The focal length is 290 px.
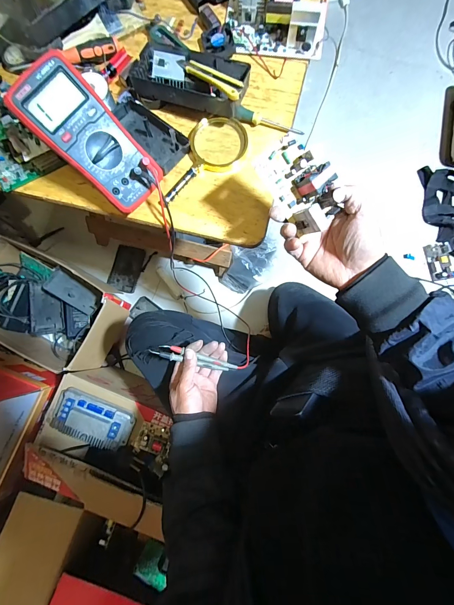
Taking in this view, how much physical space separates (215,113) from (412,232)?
2.808ft

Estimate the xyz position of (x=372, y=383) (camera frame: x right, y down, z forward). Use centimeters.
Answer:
(18.7, 10.4, 36.9)

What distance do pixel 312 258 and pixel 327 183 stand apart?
0.093 m

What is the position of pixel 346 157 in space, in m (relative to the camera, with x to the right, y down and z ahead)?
(0.438, -0.531, 1.047)

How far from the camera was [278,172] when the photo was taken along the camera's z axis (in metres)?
0.337

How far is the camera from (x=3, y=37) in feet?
1.491

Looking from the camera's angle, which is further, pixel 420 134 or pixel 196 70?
pixel 420 134

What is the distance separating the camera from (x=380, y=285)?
33.6cm

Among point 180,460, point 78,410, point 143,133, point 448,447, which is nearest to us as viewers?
point 448,447

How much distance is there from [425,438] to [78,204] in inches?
20.61

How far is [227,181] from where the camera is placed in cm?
44.5

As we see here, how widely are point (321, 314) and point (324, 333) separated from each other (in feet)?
0.141

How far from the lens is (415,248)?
0.971 m

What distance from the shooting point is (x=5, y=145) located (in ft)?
1.463

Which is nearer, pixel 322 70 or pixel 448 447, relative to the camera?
pixel 448 447

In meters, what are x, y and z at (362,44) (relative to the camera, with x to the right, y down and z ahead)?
(0.507, -0.967, 1.072)

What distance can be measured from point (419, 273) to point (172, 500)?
989 millimetres

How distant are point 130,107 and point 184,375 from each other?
1.461ft

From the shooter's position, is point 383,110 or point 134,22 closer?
point 134,22

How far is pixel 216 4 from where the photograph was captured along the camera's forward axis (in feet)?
1.594

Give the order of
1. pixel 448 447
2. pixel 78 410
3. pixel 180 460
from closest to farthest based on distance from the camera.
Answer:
pixel 448 447 → pixel 180 460 → pixel 78 410

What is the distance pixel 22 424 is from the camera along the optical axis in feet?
2.082

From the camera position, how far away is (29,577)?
59.8 centimetres
